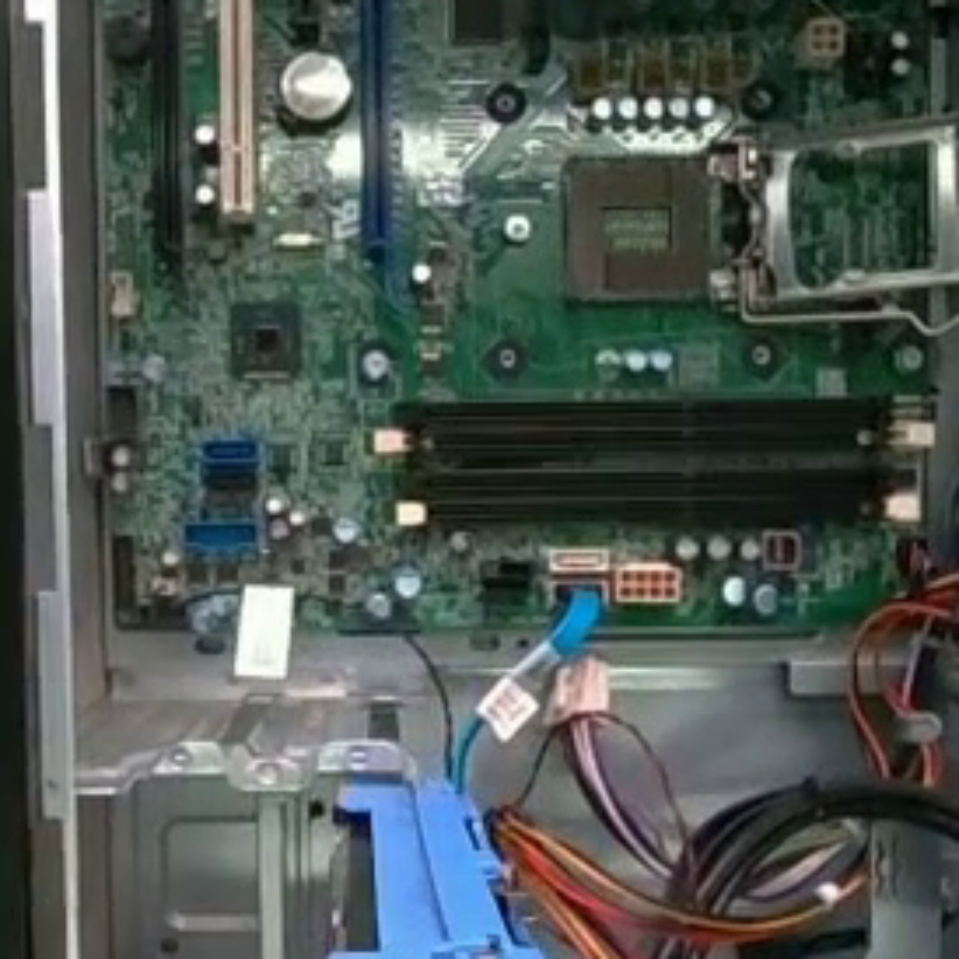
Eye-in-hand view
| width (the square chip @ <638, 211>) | 4.2 centimeters. |
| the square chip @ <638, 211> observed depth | 40.4 centimeters. |
